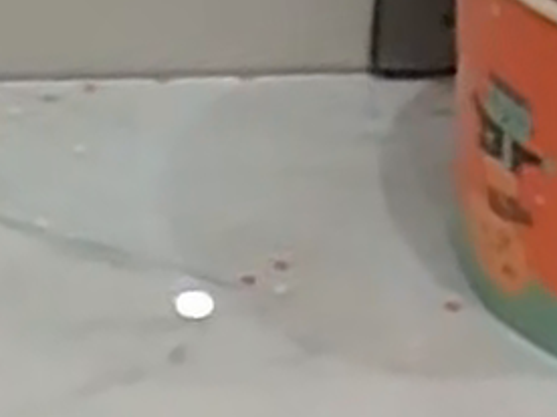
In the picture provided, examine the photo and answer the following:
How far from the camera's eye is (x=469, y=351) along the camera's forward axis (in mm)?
513

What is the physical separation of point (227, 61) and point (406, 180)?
0.09 m

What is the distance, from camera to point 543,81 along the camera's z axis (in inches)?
17.66

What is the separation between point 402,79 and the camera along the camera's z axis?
0.63 metres

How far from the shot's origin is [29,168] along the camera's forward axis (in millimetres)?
571

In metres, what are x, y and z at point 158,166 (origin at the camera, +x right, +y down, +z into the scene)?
(-0.043, -0.015, 0.577)

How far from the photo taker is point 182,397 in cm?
49.1

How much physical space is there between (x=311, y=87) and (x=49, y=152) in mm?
107

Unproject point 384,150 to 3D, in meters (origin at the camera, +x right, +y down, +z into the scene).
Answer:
(0.039, -0.022, 0.593)

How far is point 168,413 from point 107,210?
9.5 centimetres

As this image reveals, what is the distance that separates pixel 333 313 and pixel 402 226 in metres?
0.05

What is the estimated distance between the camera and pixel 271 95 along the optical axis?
61.4 centimetres

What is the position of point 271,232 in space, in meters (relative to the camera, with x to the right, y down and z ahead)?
(-0.002, 0.008, 0.550)

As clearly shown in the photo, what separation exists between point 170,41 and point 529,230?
0.18m

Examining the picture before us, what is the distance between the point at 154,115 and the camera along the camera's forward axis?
1.968 feet

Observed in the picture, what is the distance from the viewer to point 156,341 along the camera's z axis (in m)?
0.51

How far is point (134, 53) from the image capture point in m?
0.61

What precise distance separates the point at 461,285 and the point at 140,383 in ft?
0.38
